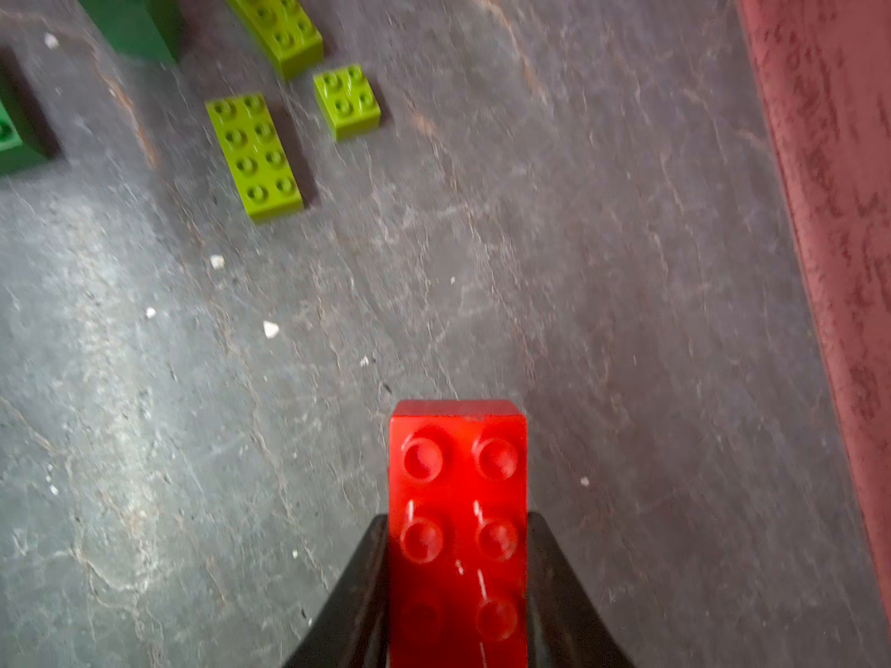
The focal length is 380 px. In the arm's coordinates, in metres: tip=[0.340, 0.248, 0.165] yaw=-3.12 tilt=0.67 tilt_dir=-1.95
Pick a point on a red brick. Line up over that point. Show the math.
Red brick: pixel (456, 491)
Spot straight below the gripper: (452, 540)
Offset right in the image: about -0.003 m
Offset up in the image: about 0.014 m
Image right, in the arm's axes = (cos(yaw), sin(yaw)) = (cos(-3.12), sin(-3.12)) = (-1.000, -0.022)
Image up, in the arm's axes = (-sin(yaw), cos(yaw)) = (0.022, -1.000)
Move = offset right * image right + offset up * image up = -0.003 * (-1.000, -0.022) + 0.014 * (0.022, -1.000) = (0.003, -0.014) m
Target = tip + move = (0.340, 0.248) + (0.003, -0.014) = (0.343, 0.234) m
Distance to move = sqrt(0.003^2 + (-0.014)^2) = 0.014 m
Already lined up (within 0.02 m)? 0.014 < 0.02, so yes
